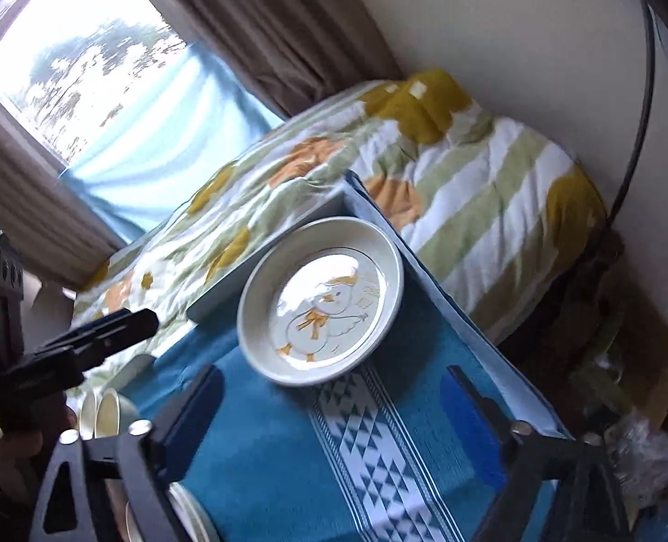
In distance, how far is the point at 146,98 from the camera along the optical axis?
3.268 ft

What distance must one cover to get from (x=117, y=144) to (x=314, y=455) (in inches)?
63.80

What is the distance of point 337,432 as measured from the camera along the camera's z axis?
20.8 centimetres

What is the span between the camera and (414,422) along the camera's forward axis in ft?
0.612

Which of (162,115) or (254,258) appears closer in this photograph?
(254,258)

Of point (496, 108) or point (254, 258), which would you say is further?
point (496, 108)

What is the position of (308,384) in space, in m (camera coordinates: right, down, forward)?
(-0.020, 0.092, 0.217)

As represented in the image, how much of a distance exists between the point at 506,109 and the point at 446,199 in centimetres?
58.6

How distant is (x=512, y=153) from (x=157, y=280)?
3.706 ft

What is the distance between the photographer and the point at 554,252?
42.6 centimetres

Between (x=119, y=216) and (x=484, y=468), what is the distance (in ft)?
5.907

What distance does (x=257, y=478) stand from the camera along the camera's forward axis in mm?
210

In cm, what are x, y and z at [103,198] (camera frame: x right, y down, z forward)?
(-128.4, -43.4, 116.3)

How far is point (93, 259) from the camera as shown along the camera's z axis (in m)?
1.200

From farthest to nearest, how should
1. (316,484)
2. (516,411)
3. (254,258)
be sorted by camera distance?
(254,258) > (316,484) > (516,411)

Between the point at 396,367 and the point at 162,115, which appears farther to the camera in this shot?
the point at 162,115

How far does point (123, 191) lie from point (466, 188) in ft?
5.250

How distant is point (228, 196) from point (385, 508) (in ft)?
3.201

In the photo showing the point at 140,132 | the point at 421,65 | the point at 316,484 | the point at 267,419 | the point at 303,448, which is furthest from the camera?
the point at 140,132

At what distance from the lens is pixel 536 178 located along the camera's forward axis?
0.438 meters

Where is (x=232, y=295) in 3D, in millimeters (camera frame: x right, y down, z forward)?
(-130, 30, 349)

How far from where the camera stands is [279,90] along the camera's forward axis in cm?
114.2

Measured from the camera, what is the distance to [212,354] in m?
0.319
